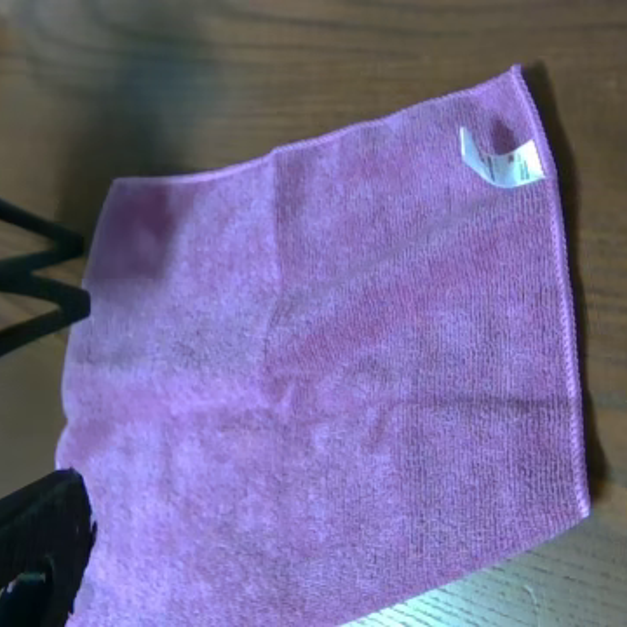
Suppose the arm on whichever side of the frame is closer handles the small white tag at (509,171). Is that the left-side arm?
No

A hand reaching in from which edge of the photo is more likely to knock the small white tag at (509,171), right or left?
Right

